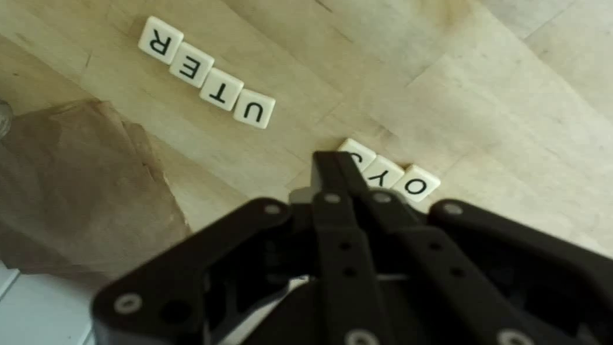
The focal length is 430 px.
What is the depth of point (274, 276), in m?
0.123
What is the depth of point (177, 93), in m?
0.233
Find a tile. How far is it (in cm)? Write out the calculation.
Position in the image: (162, 37)
Endpoints: (143, 31), (177, 49)
Span in pixels = √((177 - 143)² + (49 - 31)²) = 38 px
Real span ≈ 1.9 cm
Depth = focal length × real span / span in pixels = 430 × 1.9 / 38 = 21.5 cm
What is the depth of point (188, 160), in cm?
26.1
